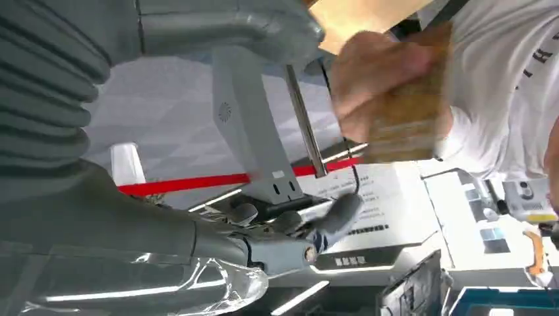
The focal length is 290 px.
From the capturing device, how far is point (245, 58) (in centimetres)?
138.4

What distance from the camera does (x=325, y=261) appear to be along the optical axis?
583.1cm
